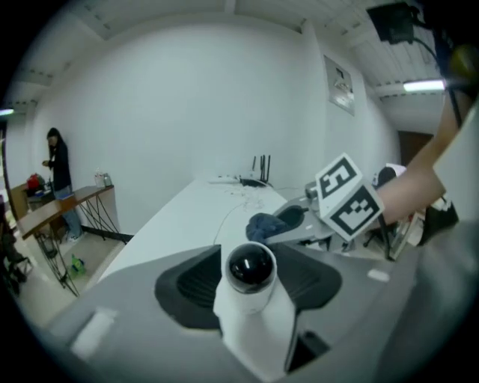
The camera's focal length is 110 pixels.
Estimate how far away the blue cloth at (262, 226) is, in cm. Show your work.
Real size: about 6.7 cm
Endpoints: (247, 236), (278, 218)
Size in pixels = sqrt((278 - 247)^2 + (236 - 218)^2) = 36 px
Distance = focal length * real size / size in pixels = 110 * 6.7 / 36 = 20.5 cm
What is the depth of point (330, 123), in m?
0.765
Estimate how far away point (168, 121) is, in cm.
73.1
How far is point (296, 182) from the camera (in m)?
1.106
